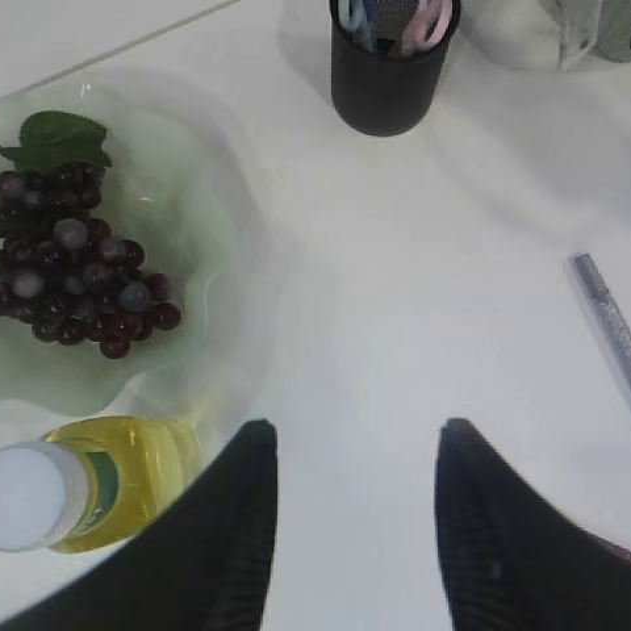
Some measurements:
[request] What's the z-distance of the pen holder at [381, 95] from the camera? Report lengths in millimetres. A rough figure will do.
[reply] It's 444 mm away.
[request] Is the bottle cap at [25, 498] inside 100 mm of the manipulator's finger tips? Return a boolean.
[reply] false
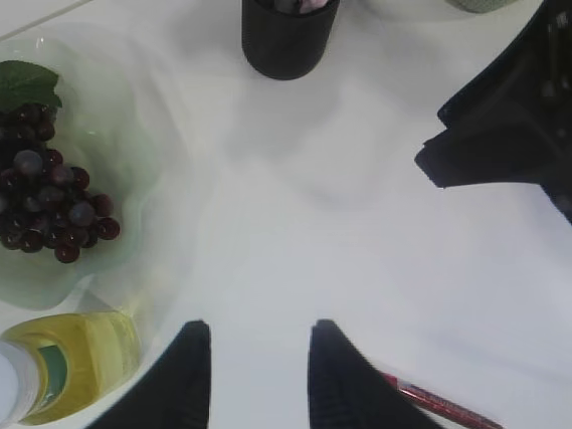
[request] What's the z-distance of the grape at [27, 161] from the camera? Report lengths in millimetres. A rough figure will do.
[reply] It's 360 mm away.
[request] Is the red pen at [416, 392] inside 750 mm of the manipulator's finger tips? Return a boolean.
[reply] true
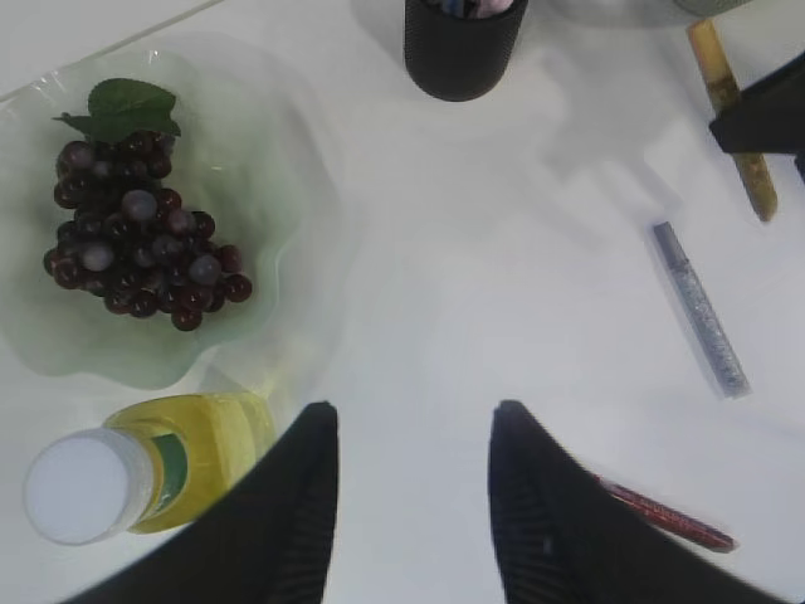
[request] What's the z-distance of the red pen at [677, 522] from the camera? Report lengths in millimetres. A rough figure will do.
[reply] It's 409 mm away.
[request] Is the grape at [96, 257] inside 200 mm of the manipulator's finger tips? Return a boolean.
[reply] false
